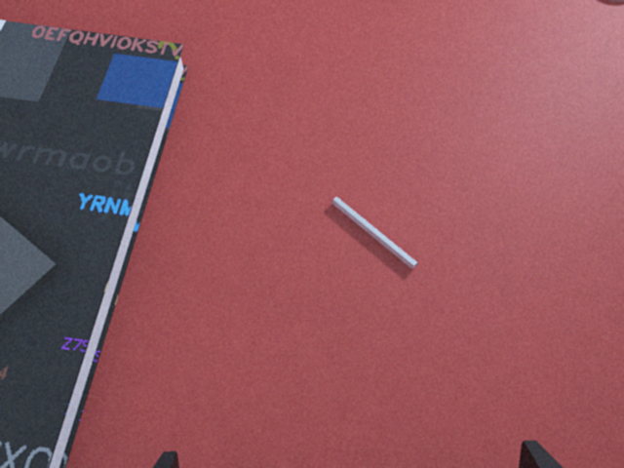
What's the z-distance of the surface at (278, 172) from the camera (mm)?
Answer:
Around 206 millimetres
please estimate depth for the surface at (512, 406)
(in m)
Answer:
Around 0.172 metres
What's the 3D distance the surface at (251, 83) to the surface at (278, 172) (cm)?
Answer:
Around 4.4 centimetres
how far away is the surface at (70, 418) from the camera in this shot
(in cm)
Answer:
Around 16.1 centimetres
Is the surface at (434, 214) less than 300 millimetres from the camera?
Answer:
Yes
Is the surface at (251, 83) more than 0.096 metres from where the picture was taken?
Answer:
Yes
